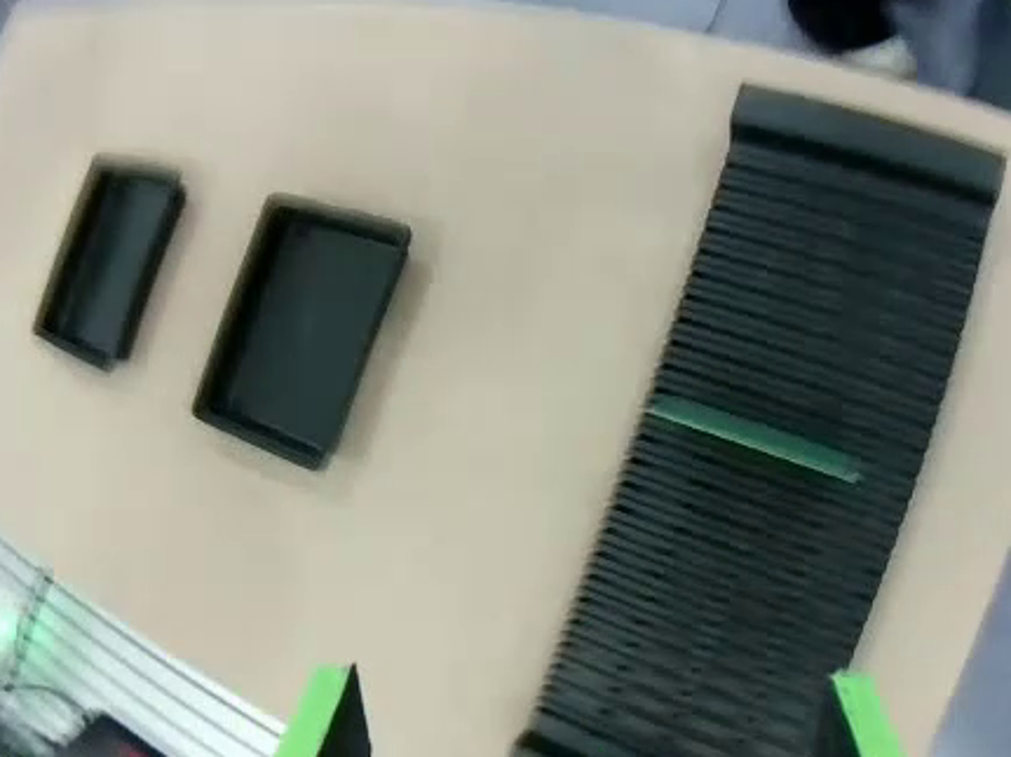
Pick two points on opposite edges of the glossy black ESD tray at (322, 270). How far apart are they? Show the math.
Physical size ≈ 18.9 cm
Opposite edges: (256, 446), (342, 211)
Apparent size = √((342 - 256)² + (446 - 211)²) = 250 px
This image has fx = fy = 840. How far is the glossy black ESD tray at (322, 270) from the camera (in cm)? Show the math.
Distance = focal length × physical size / apparent size = 840 × 18.9 / 250 = 63.5 cm
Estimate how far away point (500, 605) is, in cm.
57.1
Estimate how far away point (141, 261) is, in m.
0.68
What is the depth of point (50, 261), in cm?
72.4
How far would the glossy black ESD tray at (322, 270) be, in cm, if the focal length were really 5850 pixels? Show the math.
Distance = focal length × physical size / apparent size = 5850 × 18.9 / 250 = 442.3 cm
